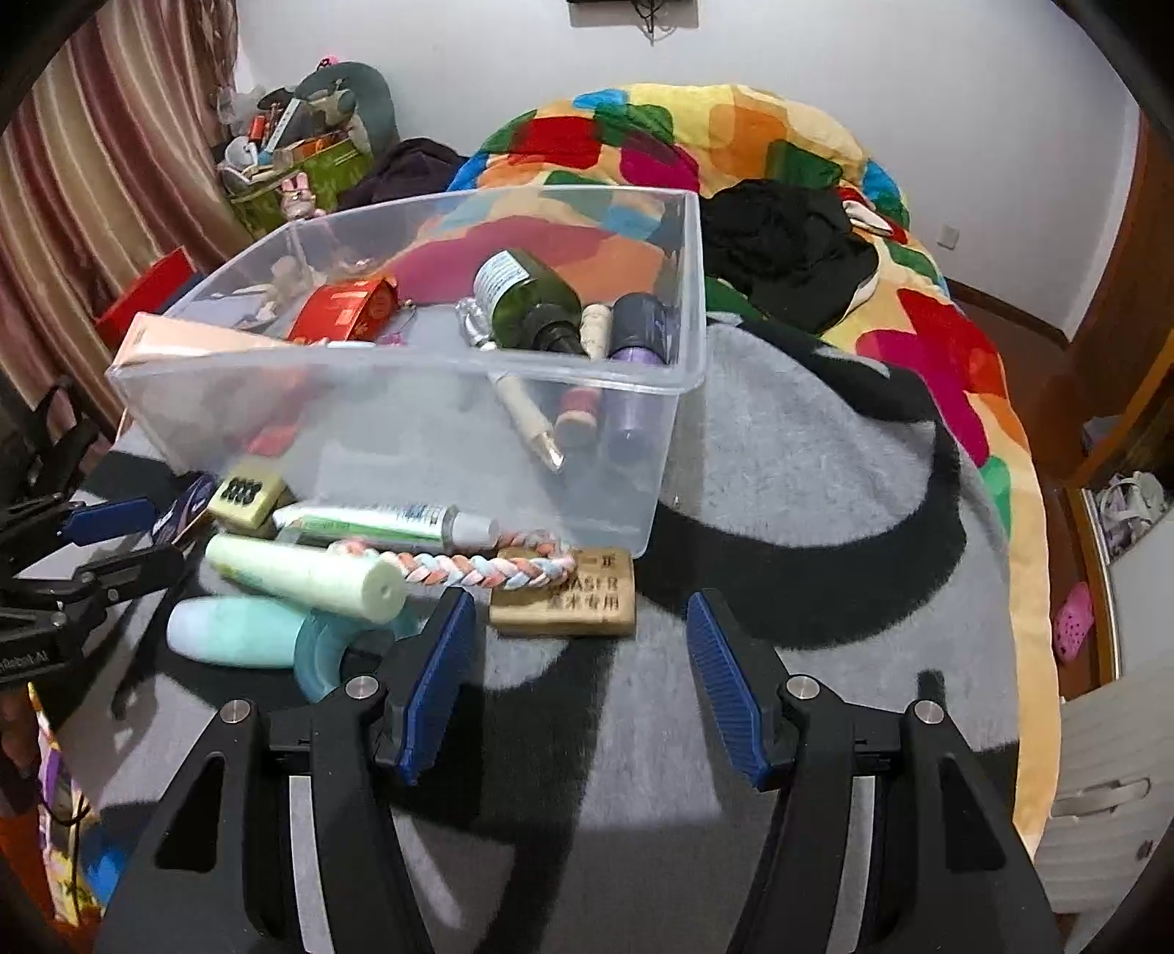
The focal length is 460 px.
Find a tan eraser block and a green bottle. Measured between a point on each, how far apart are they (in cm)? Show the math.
Tan eraser block: pixel (566, 595), depth ~ 12.0 cm
Green bottle: pixel (529, 298), depth ~ 17.8 cm
Difference in the image plane ~ 10.9 cm
Depth difference = 17.8 - 12.0 = 5.8 cm
Total distance = sqrt(difference in the image plane**2 + depth difference**2) = sqrt(10.9**2 + 5.8**2) = 12.3 cm
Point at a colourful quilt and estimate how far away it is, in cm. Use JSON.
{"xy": [734, 140], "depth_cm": 55.9}
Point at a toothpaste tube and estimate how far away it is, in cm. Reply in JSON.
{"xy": [382, 522], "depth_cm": 13.1}
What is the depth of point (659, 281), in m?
0.216
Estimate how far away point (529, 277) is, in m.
0.178
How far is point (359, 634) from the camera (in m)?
0.118
